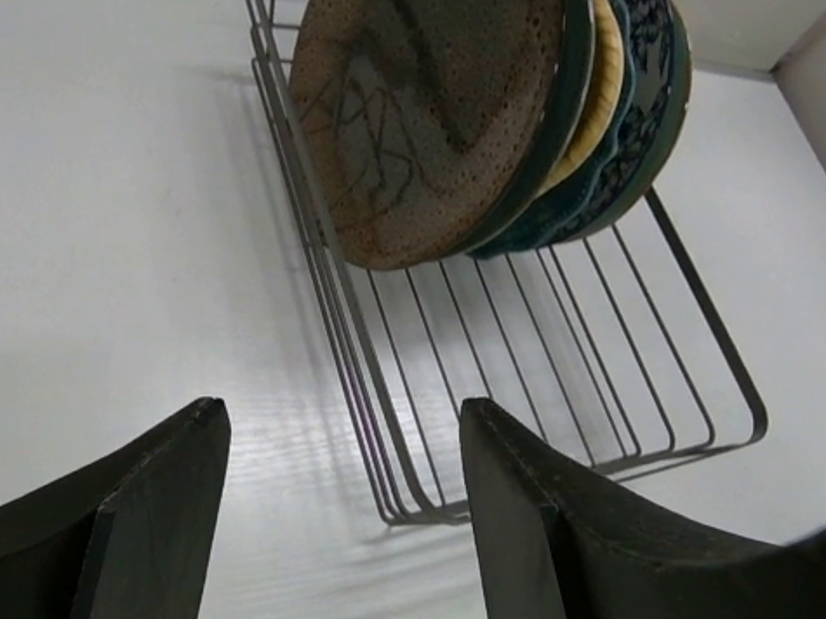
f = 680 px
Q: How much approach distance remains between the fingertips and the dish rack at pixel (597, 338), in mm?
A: 259 millimetres
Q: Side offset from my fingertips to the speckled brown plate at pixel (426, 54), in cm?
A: 4 centimetres right
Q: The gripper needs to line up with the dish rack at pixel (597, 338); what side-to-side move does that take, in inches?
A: 7 inches right
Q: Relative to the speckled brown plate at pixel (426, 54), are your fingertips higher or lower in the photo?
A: lower
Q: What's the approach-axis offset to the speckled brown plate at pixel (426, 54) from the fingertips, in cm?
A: 31 centimetres
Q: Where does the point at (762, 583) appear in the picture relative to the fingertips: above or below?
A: below
